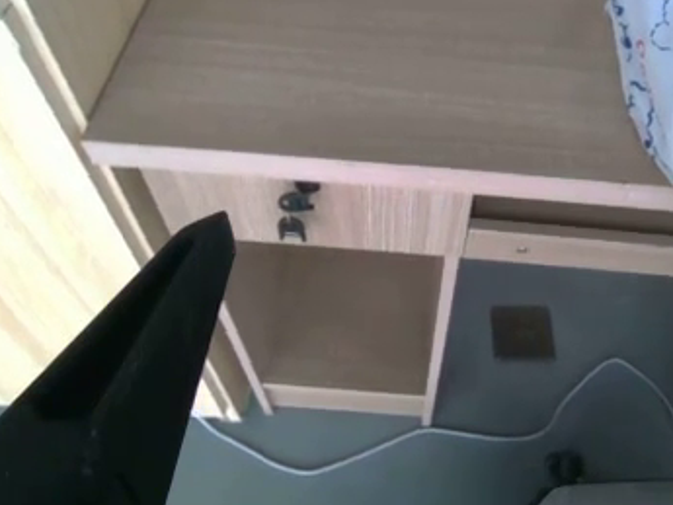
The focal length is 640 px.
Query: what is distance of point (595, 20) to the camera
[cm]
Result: 61.7 centimetres
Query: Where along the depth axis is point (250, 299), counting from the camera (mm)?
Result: 934 millimetres
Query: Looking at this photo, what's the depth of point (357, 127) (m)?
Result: 0.537 metres
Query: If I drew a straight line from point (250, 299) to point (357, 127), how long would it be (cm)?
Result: 45.3 centimetres
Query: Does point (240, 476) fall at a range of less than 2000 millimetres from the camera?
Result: yes
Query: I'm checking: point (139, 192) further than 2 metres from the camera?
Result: no
